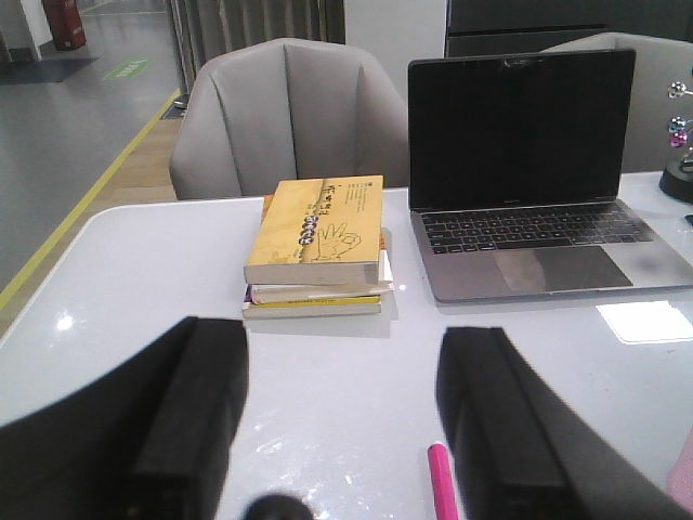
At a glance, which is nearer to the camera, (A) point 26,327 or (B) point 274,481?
(B) point 274,481

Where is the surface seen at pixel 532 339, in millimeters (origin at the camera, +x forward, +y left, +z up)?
(539, -187, -105)

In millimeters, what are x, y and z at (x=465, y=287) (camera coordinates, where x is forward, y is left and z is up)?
(603, -134, -59)

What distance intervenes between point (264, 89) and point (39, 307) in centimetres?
59.9

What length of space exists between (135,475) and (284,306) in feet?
1.676

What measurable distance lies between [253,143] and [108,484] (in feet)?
3.379

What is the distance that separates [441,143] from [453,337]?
65.2cm

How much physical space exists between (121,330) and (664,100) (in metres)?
0.986

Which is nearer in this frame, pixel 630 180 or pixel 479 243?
pixel 479 243

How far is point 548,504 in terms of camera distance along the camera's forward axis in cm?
6.9

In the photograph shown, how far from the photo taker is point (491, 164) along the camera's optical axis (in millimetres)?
746

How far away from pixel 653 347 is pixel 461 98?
37.7 centimetres

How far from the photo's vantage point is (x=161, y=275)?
0.667 meters

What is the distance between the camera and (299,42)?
108.3 centimetres

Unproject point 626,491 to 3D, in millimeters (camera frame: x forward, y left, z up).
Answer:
(67, -35, -32)

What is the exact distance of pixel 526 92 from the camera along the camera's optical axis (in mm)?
713

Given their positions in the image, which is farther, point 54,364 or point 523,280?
point 523,280

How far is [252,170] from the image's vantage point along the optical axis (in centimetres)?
108.1

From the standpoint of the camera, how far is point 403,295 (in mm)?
611

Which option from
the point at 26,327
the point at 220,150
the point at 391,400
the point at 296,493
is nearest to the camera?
the point at 296,493

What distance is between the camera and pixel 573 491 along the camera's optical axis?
67 millimetres

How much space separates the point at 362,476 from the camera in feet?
1.371

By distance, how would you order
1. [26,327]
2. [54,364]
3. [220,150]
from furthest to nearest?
[220,150] > [26,327] > [54,364]
